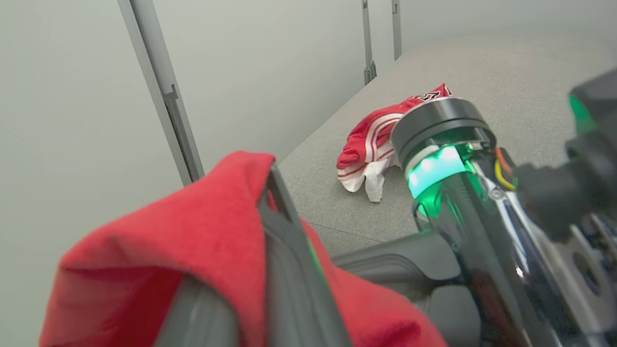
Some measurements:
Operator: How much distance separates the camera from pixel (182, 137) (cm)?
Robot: 77.8
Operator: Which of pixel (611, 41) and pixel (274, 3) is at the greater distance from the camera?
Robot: pixel (611, 41)
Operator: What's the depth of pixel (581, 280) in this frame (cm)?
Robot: 10.6
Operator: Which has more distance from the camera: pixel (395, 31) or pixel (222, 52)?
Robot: pixel (395, 31)
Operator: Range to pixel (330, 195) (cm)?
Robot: 54.4
